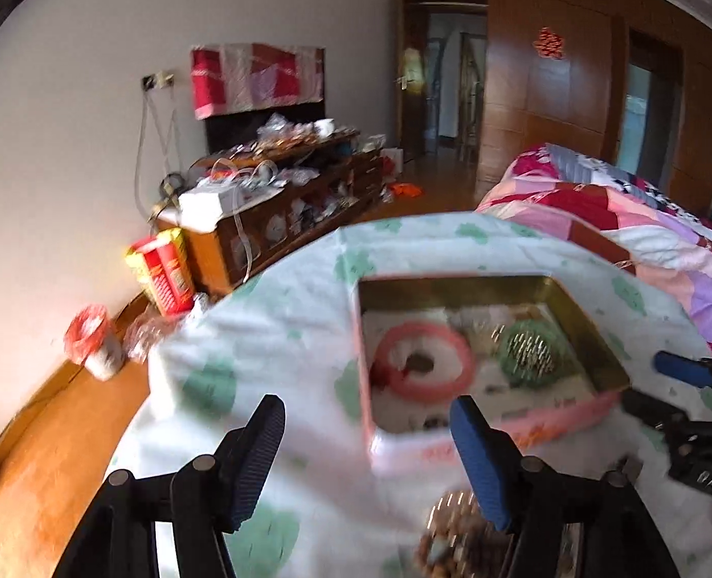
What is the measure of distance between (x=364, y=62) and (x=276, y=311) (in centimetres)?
264.0

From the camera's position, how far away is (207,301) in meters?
1.221

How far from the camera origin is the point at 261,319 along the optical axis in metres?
0.273

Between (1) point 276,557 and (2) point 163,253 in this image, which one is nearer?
(1) point 276,557

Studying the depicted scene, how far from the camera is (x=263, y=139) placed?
134.9cm

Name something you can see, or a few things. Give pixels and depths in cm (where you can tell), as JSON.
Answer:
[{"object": "pink bangle", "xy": [424, 360]}, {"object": "quilted bed", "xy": [644, 233]}, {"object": "red carton", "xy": [164, 274], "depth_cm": 109.5}, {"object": "cluttered wooden cabinet", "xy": [281, 207], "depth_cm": 133.6}, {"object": "small bin", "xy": [92, 340]}, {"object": "open gold-lined tin box", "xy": [593, 340], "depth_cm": 20.4}]

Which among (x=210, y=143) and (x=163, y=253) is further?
(x=210, y=143)

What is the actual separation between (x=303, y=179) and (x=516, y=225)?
3.805ft

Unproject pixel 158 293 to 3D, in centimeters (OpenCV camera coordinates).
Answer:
(-80.5, 0.1, 109.8)

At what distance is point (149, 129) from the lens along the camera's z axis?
39.41 inches

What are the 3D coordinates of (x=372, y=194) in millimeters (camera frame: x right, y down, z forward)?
(106, -647, 2069)

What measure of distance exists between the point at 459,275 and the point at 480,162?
120.92 inches

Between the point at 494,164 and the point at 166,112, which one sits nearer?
the point at 166,112

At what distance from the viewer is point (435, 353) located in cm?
24.8

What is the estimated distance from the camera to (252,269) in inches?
49.57

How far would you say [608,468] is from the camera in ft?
0.468

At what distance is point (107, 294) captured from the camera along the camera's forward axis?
41.60 inches

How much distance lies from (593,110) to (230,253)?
3.092 meters
